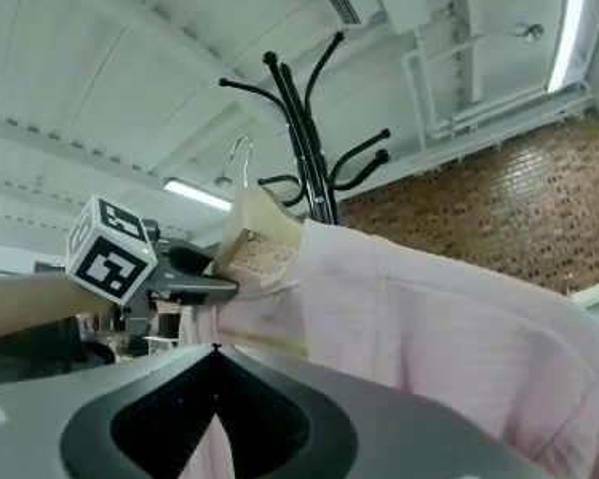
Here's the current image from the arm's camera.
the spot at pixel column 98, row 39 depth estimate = 0.9m
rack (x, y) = column 312, row 136
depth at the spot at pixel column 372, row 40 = 1.6m
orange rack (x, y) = Not visible
